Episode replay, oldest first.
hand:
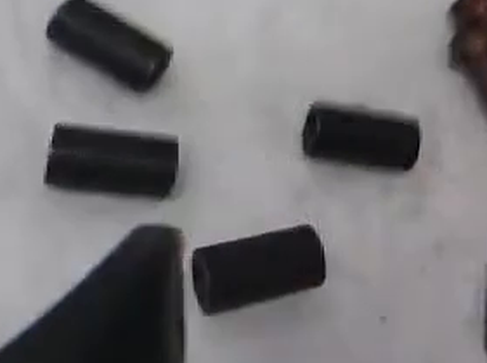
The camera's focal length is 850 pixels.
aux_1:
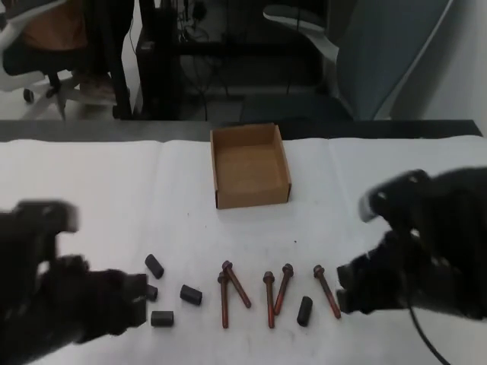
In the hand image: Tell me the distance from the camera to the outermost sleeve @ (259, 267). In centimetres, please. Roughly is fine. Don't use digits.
Twenty-three centimetres.

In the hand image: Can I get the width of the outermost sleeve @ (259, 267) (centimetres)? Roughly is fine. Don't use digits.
Two centimetres.

